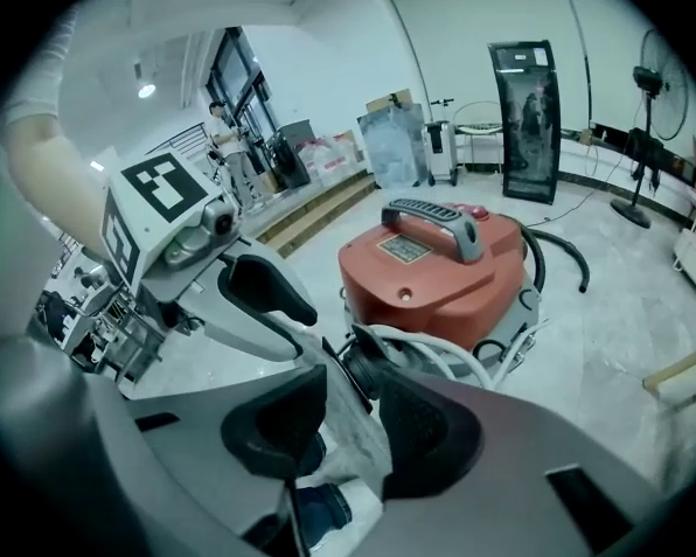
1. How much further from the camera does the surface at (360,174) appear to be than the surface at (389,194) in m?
0.52 meters
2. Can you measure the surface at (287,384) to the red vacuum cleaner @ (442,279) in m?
0.15 meters
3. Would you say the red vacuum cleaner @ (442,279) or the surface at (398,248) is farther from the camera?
the surface at (398,248)
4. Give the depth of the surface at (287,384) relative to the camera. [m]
0.08 meters
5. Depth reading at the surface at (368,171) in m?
2.32 meters
